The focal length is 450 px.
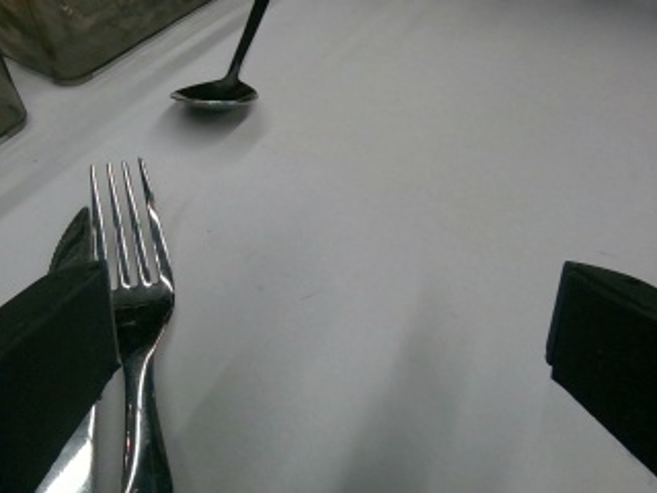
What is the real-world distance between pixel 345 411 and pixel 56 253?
9.8 cm

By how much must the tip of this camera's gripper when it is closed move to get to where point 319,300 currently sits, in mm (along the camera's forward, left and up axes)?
(32, 3, -10)

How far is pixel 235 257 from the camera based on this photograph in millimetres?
151

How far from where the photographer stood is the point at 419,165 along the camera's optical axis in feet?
0.642

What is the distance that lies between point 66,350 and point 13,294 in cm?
8.6

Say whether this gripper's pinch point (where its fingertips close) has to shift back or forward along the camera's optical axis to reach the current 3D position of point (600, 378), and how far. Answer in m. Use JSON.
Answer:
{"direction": "back", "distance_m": 0.037}

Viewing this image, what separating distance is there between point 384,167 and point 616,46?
209mm

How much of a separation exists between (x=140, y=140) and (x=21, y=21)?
7.2 centimetres

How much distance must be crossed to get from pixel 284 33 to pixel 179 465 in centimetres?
22.5

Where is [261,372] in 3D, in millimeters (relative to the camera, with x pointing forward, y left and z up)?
(128, 19, -36)

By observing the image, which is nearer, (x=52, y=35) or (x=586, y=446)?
(x=586, y=446)

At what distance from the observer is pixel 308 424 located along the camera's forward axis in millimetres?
121

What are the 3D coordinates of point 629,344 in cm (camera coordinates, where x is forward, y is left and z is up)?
(7.2, -4.6, -1.5)

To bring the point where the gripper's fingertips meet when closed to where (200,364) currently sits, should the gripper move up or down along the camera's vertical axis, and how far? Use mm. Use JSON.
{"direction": "down", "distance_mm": 27}

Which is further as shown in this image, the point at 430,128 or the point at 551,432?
the point at 430,128

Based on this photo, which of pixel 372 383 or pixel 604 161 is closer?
pixel 372 383

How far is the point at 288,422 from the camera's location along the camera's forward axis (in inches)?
4.73

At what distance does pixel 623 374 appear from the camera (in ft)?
0.240

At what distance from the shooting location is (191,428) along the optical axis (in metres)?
0.115

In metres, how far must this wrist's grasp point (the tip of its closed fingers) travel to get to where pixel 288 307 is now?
0.033

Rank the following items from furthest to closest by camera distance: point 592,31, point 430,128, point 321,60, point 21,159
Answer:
point 592,31
point 321,60
point 430,128
point 21,159

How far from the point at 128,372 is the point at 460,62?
0.233 metres

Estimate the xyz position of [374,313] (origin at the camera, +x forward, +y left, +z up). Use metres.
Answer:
(0.146, -0.015, -0.022)

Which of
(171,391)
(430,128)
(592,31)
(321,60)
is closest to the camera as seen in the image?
(171,391)

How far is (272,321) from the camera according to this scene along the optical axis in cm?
13.8

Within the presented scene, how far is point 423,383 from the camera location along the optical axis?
0.439 ft

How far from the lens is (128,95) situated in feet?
0.646
